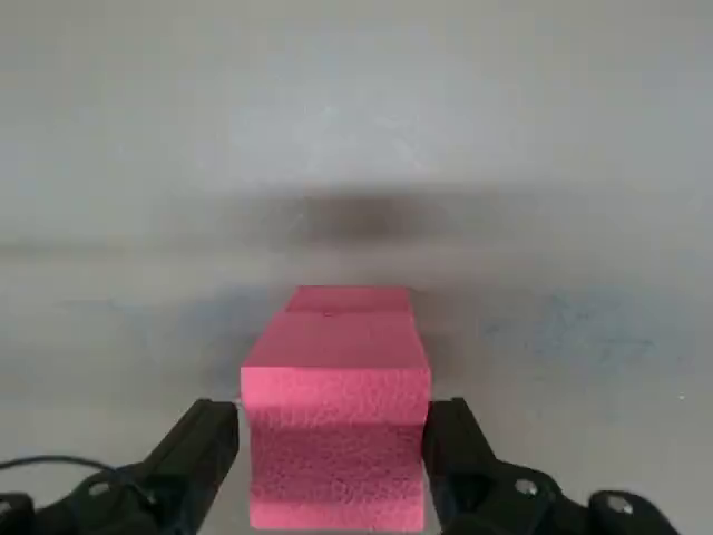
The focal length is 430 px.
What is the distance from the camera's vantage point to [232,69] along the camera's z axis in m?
0.228

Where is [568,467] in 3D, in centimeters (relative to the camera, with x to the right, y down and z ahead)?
(13.5, 12.7, 27.7)

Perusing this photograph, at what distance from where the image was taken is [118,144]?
0.237 meters

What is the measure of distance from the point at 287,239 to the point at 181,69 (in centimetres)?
10.6

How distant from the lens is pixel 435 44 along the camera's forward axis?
225mm

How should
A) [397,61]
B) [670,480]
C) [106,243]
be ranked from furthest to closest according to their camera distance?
[670,480], [106,243], [397,61]

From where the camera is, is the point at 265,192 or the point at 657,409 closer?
the point at 265,192

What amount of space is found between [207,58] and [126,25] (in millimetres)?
45

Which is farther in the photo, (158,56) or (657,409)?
(657,409)

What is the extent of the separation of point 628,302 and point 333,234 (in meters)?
0.179

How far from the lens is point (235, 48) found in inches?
8.90

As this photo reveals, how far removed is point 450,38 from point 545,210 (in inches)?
4.17

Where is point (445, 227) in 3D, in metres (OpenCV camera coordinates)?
(0.048, -0.025, 0.245)

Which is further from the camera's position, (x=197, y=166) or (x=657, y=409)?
(x=657, y=409)

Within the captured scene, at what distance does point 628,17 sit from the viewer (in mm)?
221

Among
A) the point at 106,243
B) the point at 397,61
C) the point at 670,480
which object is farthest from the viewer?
the point at 670,480

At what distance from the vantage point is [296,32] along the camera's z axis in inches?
8.82

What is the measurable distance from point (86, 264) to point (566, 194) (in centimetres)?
28.0

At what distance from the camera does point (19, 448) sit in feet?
0.911

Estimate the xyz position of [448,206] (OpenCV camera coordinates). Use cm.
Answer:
(5.0, -3.7, 24.2)

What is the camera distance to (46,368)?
26.6 cm

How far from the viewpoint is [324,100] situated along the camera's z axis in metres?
0.231

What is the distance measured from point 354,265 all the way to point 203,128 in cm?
11.3
